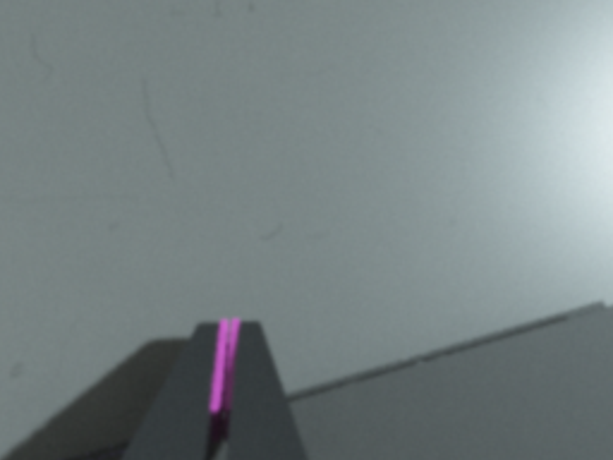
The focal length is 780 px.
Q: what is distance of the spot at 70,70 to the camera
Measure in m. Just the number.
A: 0.166
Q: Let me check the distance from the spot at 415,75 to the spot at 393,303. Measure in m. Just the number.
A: 0.051
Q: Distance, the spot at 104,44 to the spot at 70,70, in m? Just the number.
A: 0.009
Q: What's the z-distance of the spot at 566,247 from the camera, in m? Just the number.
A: 0.174
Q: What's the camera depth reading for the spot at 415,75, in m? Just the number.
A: 0.174
